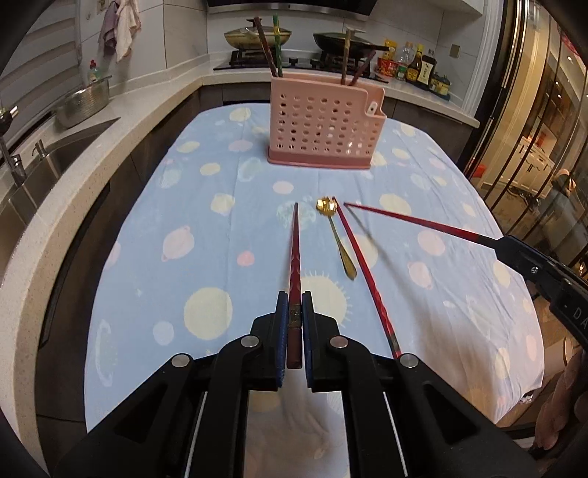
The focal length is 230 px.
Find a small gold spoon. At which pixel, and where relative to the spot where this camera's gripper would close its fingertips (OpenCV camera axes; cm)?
(336,235), offset (5.2, -3.8, 14.4)

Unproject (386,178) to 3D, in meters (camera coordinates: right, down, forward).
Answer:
(0.163, -0.106, 0.367)

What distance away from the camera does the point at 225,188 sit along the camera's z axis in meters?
0.307

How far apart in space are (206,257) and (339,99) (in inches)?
10.67

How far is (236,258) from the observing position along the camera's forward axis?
0.792ft

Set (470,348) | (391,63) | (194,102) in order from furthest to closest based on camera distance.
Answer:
(391,63) > (194,102) > (470,348)

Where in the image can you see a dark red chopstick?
[295, 254]

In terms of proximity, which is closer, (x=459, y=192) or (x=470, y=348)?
(x=470, y=348)

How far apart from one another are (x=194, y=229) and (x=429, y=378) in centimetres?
27.1

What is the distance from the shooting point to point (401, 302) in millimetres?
224

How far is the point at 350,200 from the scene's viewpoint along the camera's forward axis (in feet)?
1.043

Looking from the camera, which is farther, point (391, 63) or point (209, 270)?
point (391, 63)

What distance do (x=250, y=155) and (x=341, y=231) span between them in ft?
0.682

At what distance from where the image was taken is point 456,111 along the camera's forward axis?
29.23 inches

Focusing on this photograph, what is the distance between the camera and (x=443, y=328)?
20.4cm

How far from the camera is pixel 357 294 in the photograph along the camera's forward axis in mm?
228

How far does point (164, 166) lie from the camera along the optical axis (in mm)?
336

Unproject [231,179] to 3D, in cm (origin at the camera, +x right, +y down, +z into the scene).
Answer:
(-9.4, -8.9, 32.1)

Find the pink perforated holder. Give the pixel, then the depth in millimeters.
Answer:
(323, 129), 310 millimeters
